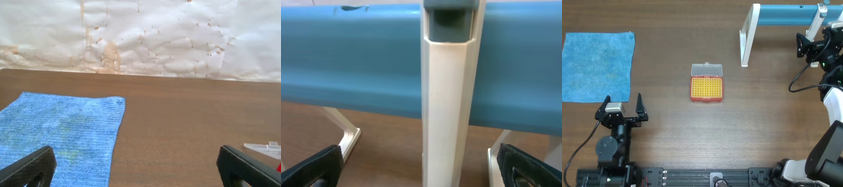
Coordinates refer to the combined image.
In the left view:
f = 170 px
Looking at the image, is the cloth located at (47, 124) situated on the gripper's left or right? Left
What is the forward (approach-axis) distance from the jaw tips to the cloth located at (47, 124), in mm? 211 mm
